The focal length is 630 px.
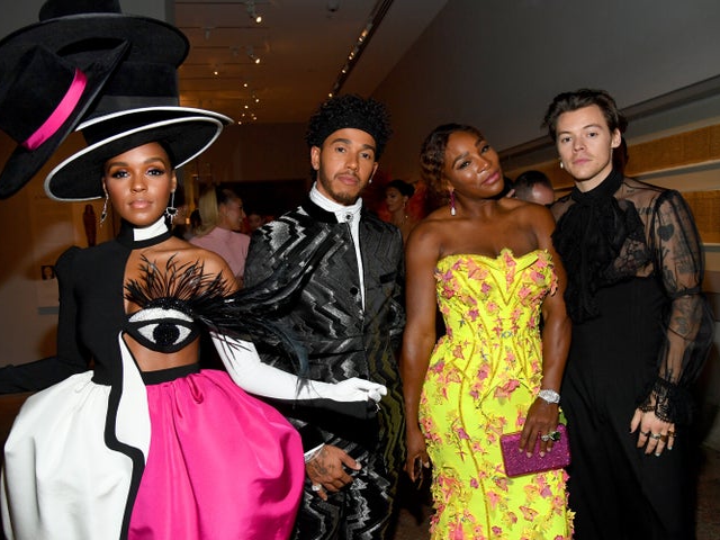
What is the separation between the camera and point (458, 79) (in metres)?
8.56

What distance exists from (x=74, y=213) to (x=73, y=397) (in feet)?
17.3

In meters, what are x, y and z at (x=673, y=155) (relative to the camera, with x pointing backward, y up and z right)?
(-4.21, 0.76, 2.09)

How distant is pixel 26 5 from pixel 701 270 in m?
5.87

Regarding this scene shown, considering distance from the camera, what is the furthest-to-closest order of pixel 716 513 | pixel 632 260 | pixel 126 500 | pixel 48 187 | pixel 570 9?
pixel 570 9, pixel 716 513, pixel 632 260, pixel 48 187, pixel 126 500

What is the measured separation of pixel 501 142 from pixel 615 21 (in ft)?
7.66

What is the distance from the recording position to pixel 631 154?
15.2 ft

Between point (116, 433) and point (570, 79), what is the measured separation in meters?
5.04

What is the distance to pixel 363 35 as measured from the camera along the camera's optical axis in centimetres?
995

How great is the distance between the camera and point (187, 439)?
156 cm

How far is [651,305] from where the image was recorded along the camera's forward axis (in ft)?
6.98

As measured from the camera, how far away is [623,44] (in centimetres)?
463

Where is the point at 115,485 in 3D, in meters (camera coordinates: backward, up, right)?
(-1.47, -0.51, -0.57)

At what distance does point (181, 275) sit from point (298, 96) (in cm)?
1316

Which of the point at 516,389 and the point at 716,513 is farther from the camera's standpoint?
the point at 716,513

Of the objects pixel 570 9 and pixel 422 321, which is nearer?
pixel 422 321

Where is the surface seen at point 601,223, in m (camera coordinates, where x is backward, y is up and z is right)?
(-2.16, 0.16, 0.83)

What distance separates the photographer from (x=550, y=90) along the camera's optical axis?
5818 millimetres

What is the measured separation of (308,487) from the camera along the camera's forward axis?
2087 mm

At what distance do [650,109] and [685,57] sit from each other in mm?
448

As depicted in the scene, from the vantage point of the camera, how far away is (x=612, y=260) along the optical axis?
215cm

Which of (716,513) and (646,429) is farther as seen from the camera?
(716,513)

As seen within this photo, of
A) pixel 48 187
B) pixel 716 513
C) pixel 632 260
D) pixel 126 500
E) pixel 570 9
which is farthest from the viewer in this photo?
pixel 570 9
